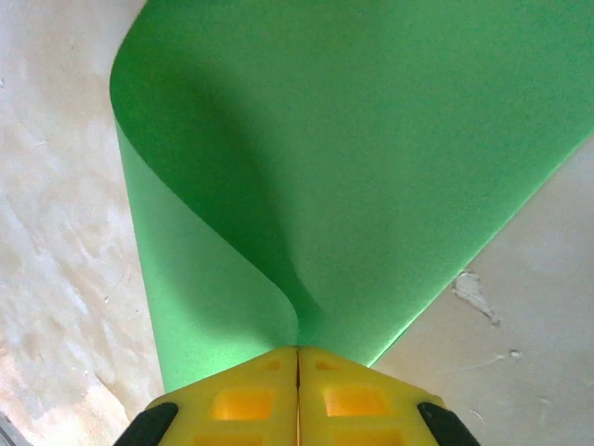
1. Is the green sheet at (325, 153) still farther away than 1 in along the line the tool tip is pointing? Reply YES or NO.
NO
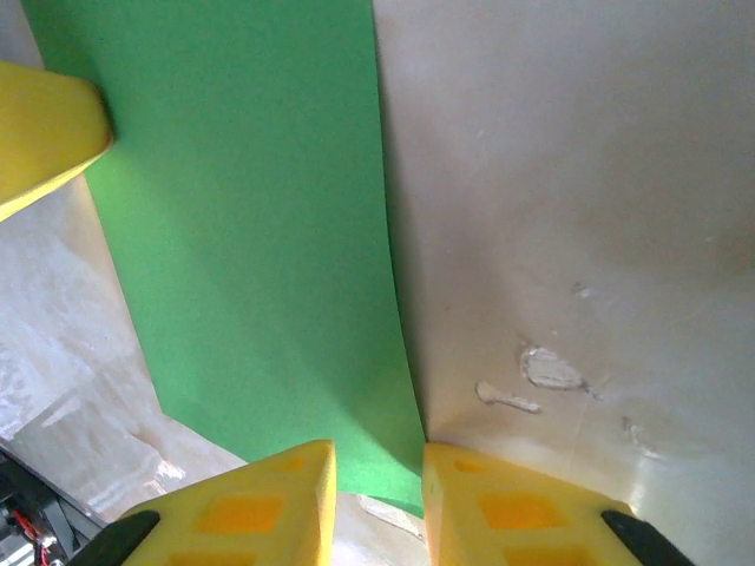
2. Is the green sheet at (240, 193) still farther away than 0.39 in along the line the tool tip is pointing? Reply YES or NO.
YES
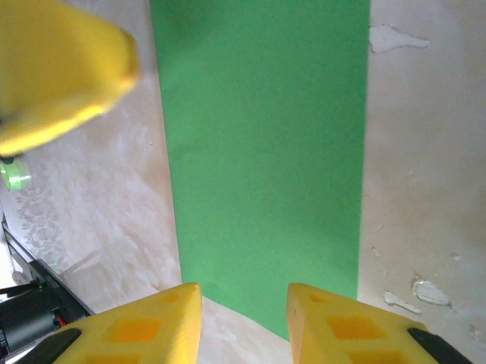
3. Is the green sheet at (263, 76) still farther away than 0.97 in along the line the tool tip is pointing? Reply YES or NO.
YES
